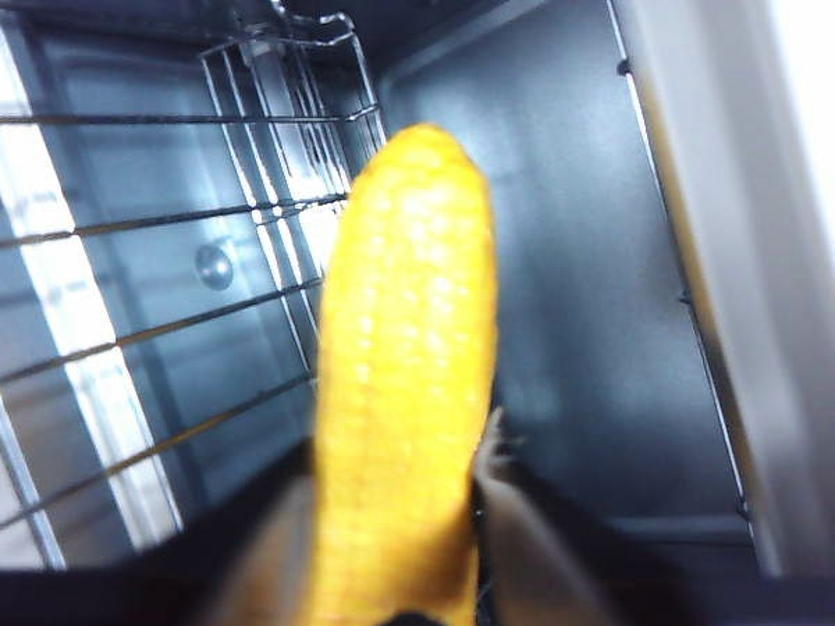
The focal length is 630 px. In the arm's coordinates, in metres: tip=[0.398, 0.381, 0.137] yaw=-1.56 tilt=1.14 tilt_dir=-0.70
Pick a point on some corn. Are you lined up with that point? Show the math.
Corn: pixel (404, 418)
Spot straight below the gripper: (400, 452)
Error right in the image ~ -0.023 m
Error up in the image ~ 0.000 m
Image right, in the arm's axes = (cos(yaw), sin(yaw)) = (cos(-1.56), sin(-1.56)) = (0.011, -1.000)
Image up, in the arm's axes = (-sin(yaw), cos(yaw)) = (1.000, 0.011)
Move = error right * image right + error up * image up = -0.023 * (0.011, -1.000) + 0.000 * (1.000, 0.011) = (0.000, 0.023) m
Target = tip + move = (0.398, 0.381) + (0.000, 0.023) = (0.398, 0.404) m
Distance to move = sqrt(0.000**2 + 0.023**2) = 0.023 m
Lined up (within 0.02 m)? 0.023 >= 0.02, so no
